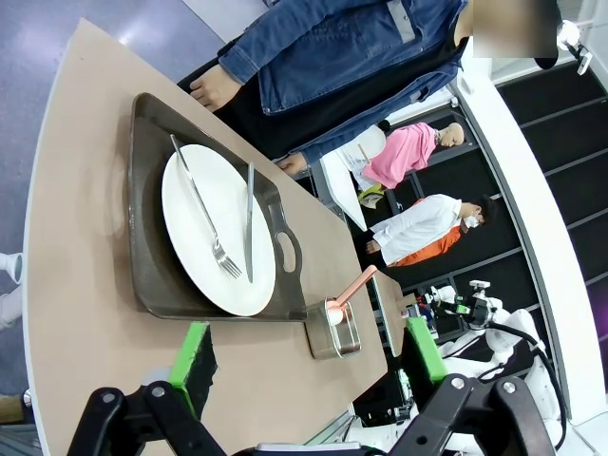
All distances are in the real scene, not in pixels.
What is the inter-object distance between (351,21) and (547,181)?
13.689 ft

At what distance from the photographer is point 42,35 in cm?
105.2

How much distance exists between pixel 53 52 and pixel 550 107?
5.086 metres

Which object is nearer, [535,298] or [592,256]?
[592,256]

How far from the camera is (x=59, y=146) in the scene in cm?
27.0

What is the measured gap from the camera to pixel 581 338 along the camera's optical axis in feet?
9.911

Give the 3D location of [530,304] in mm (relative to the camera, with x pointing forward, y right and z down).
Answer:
(3711, 2929, 919)

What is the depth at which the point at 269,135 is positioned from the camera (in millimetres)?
770

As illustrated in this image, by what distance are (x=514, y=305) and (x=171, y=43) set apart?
4.679m

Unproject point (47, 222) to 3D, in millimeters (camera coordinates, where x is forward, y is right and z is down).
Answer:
(240, -220, -9)

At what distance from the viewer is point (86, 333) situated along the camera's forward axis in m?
0.244

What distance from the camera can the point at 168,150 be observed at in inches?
16.83

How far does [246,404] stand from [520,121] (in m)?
4.716

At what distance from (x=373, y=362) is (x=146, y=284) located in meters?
0.885

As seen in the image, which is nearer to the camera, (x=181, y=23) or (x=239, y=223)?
(x=239, y=223)

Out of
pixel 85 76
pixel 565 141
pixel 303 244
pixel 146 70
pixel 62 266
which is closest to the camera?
pixel 62 266

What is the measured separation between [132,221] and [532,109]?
487.9 centimetres

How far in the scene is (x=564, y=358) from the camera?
308.4cm

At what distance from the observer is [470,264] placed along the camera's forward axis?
4.208 m

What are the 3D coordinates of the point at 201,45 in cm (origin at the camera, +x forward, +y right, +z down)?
(255.7, -86.4, -160.3)

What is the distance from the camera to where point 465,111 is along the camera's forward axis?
13.713 ft

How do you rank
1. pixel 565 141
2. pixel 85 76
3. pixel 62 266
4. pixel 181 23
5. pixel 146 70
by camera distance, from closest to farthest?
pixel 62 266, pixel 85 76, pixel 146 70, pixel 181 23, pixel 565 141

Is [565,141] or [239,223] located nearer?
[239,223]
